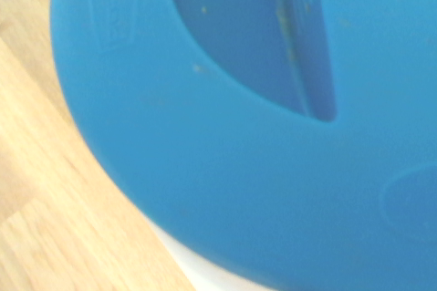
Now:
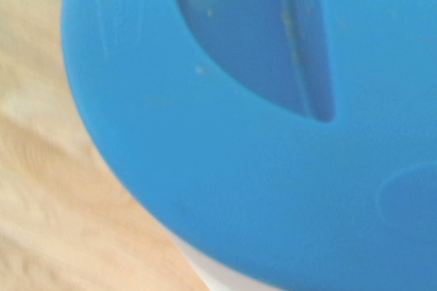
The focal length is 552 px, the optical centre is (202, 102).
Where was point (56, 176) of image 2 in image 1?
out of view
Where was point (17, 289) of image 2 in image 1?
out of view
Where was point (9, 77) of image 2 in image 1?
out of view
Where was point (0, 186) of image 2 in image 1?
out of view
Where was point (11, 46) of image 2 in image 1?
out of view
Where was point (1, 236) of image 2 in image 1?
out of view
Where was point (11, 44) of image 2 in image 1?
out of view
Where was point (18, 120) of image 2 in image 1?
out of view
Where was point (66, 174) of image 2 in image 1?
out of view
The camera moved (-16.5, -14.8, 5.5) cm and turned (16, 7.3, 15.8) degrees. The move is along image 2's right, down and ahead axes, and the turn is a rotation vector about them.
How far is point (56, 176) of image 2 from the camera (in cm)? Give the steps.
Same point in image 1: out of view, so can't triangulate
Depth by eye ≈ 55.1 cm
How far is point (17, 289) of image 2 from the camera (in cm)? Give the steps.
Same point in image 1: out of view, so can't triangulate
Depth by eye ≈ 49.6 cm
